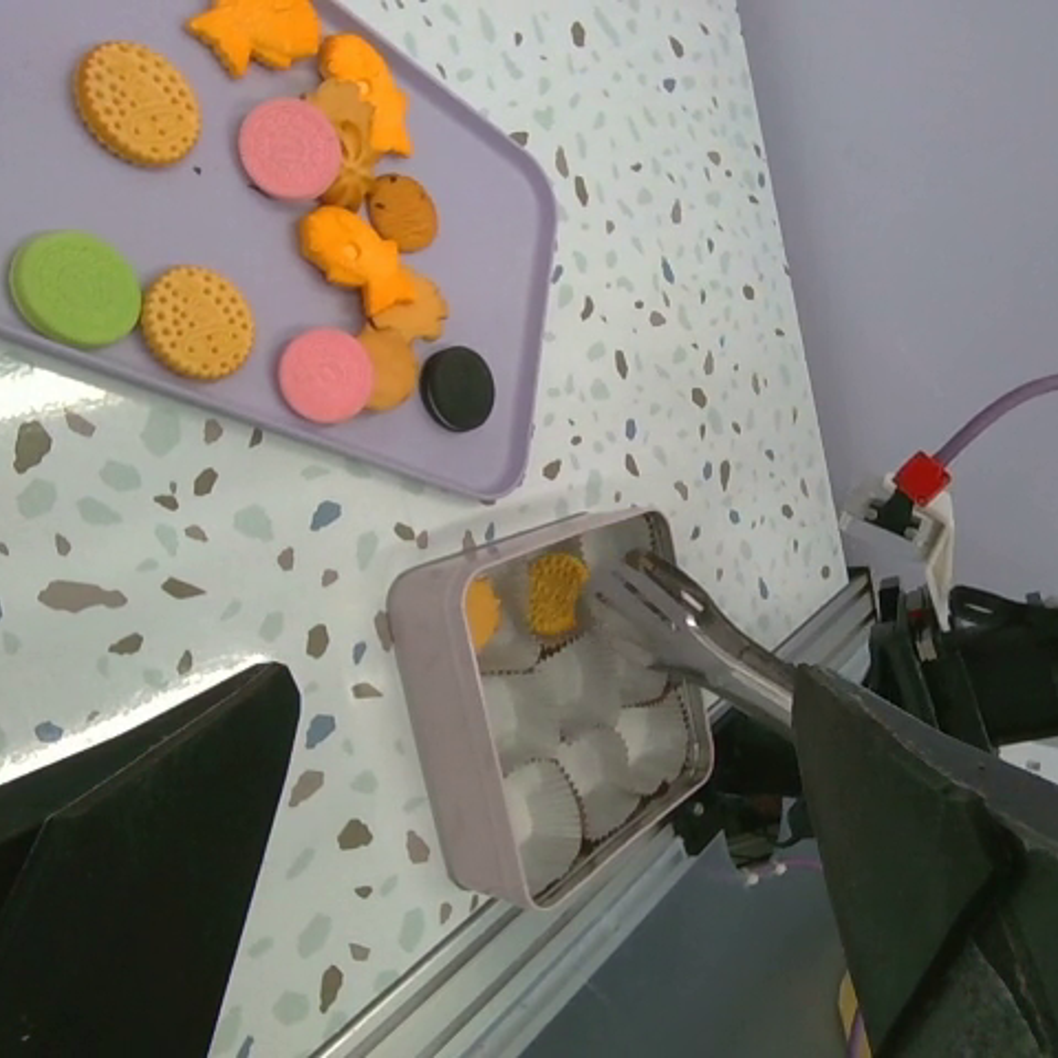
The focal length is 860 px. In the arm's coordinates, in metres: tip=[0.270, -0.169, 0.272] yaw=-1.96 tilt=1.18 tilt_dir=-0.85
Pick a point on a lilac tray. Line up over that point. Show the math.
Lilac tray: pixel (7, 166)
Spot straight below the gripper: (45, 659)
Gap right in the image ≈ -0.029 m
Gap up in the image ≈ 0.183 m
Image right, in the arm's axes = (cos(yaw), sin(yaw)) = (cos(-1.96), sin(-1.96)) = (-0.379, -0.925)
Image up, in the arm's axes = (-sin(yaw), cos(yaw)) = (0.925, -0.379)
Move = gap right × image right + gap up × image up = -0.029 × (-0.379, -0.925) + 0.183 × (0.925, -0.379) = (0.180, -0.043) m
Goal = tip + move = (0.270, -0.169) + (0.180, -0.043) = (0.450, -0.212) m
Distance to move = √(0.180² + (-0.043)²) = 0.185 m
Lined up before moving (within 0.02 m)? 0.185 ≥ 0.02, so no
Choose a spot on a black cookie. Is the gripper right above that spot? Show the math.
Black cookie: pixel (457, 384)
Spot straight below the gripper: (45, 659)
Gap right in the image ≈ 0.186 m
Gap up in the image ≈ 0.149 m
Image right, in the arm's axes = (cos(yaw), sin(yaw)) = (cos(-1.96), sin(-1.96)) = (-0.379, -0.925)
Image up, in the arm's axes = (-sin(yaw), cos(yaw)) = (0.925, -0.379)
Move = gap right × image right + gap up × image up = 0.186 × (-0.379, -0.925) + 0.149 × (0.925, -0.379) = (0.067, -0.229) m
Goal = tip + move = (0.270, -0.169) + (0.067, -0.229) = (0.337, -0.398) m
Distance to move = √(0.067² + (-0.229)²) = 0.239 m
Lined up (within 0.02 m)? 0.239 ≥ 0.02, so no
